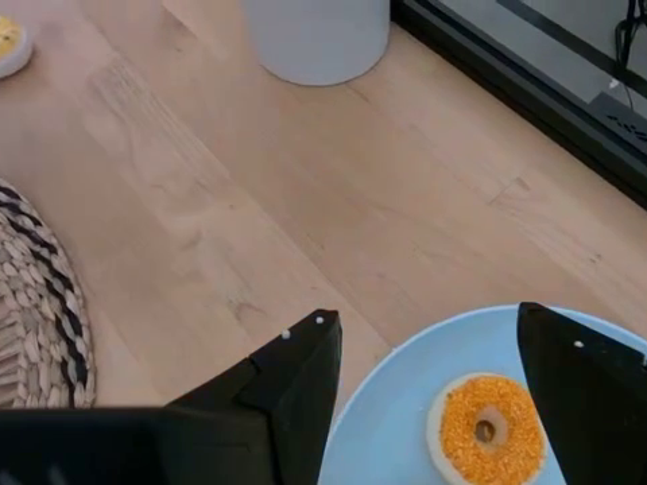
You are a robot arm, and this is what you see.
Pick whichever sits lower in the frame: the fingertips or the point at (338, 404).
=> The point at (338, 404)
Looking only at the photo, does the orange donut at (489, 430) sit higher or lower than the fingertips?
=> Lower
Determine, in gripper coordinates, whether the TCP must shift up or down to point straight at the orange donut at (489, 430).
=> Down
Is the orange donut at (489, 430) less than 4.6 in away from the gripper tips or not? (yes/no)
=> Yes
